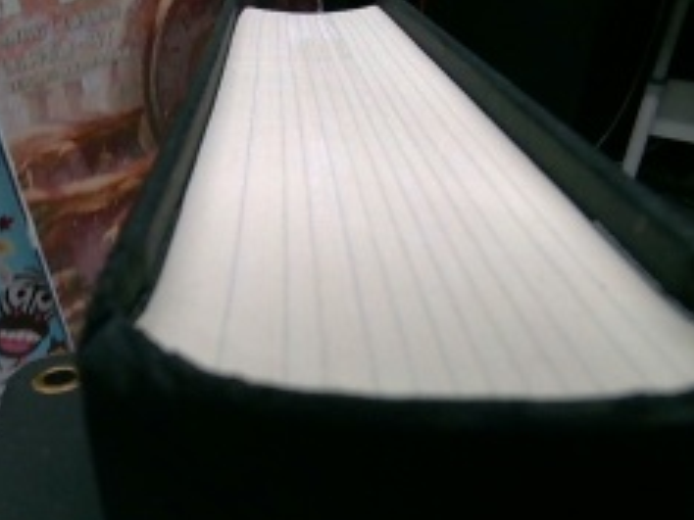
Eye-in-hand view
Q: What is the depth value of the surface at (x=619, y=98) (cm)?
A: 171.8
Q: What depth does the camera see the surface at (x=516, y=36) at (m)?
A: 1.640
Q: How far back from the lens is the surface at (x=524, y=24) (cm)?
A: 161.4
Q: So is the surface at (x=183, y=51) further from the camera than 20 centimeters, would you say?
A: yes
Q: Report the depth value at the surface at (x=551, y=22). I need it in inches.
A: 61.1
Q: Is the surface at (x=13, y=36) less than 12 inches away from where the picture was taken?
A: yes
